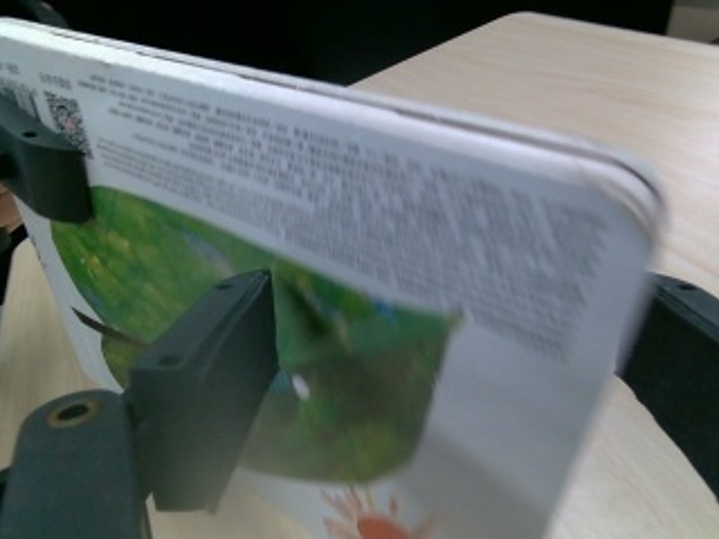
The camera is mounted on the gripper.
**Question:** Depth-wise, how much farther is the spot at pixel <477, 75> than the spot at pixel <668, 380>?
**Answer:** 0.393 metres.

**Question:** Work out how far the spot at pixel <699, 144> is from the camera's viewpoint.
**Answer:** 0.296 metres.

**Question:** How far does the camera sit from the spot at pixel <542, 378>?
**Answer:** 0.079 metres.

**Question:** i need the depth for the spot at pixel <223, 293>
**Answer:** 0.080 metres.

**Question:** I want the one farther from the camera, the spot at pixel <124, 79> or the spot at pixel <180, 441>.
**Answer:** The spot at pixel <124, 79>.

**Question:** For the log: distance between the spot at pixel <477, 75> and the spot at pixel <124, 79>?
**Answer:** 0.424 metres.

